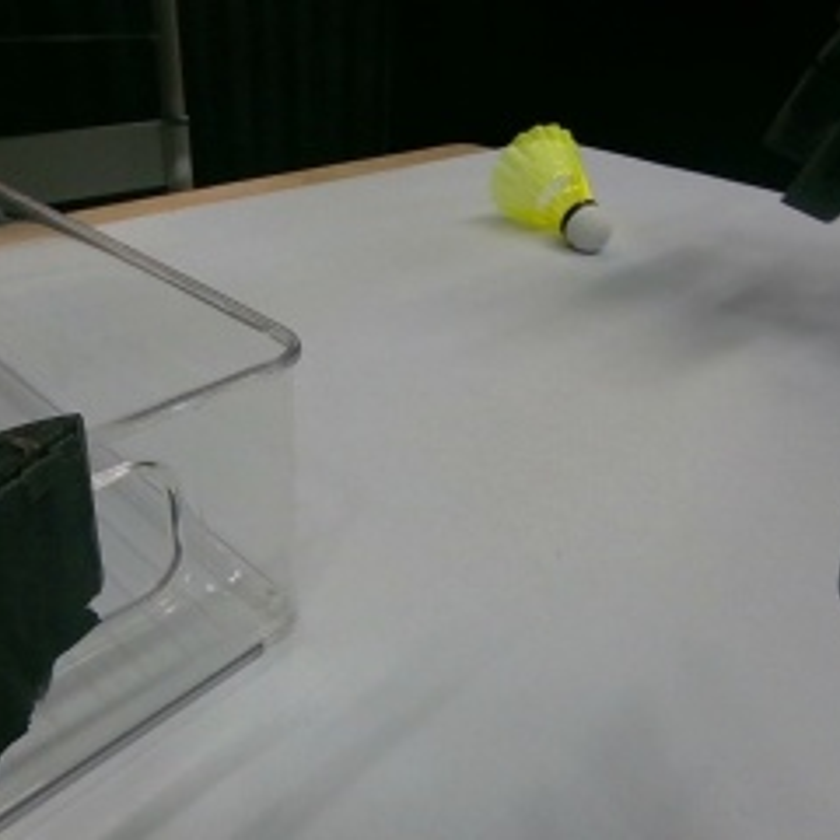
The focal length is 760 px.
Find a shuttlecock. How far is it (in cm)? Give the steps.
Position in the image: (547, 180)
Endpoints: (519, 133), (564, 243)
Span in pixels = √((564 − 519)² + (243 − 133)²) = 119 px
Actual span ≈ 7.6 cm
Distance = focal length × actual span / span in pixels = 760 × 7.6 / 119 = 48.5 cm
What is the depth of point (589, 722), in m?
0.173
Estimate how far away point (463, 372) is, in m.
0.313
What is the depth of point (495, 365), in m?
0.319
